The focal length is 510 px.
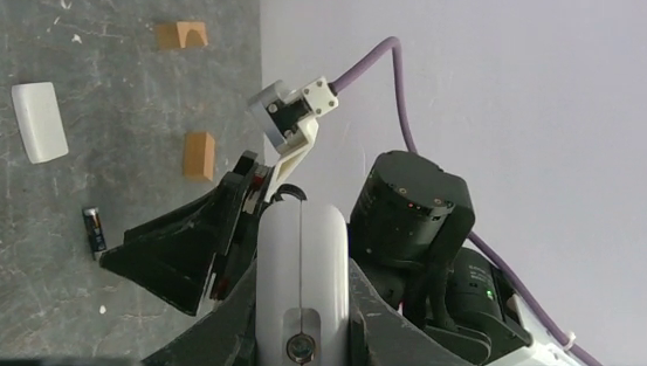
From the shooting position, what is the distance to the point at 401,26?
0.923 meters

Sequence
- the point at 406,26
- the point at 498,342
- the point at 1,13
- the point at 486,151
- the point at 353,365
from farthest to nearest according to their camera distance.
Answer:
the point at 406,26, the point at 486,151, the point at 498,342, the point at 1,13, the point at 353,365

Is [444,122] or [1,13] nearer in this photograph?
[1,13]

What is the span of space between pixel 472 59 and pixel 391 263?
667 millimetres

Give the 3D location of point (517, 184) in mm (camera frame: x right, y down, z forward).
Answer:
(323, 2, 847)

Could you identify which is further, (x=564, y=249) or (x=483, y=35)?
(x=483, y=35)

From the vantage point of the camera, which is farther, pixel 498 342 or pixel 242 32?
pixel 242 32

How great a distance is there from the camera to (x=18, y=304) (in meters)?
0.291

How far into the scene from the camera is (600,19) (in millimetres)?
865

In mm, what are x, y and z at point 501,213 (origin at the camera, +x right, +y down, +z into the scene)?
(295, 51, 843)

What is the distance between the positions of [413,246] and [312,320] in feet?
0.759

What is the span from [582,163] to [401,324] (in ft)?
2.761

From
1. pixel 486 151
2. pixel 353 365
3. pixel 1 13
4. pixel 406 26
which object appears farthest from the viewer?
pixel 406 26

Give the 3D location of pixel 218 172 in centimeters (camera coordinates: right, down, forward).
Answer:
(-13.4, -1.3, 63.9)

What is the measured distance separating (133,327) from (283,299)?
0.374m

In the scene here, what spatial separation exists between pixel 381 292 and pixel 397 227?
0.055 meters

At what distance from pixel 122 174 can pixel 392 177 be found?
9.40 inches

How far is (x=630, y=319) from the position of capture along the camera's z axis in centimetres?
78.6

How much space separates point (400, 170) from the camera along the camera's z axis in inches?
12.23

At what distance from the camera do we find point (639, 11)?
855mm

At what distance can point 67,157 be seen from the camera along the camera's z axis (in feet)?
1.143

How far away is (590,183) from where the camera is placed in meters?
0.828

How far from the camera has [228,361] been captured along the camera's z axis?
79 mm
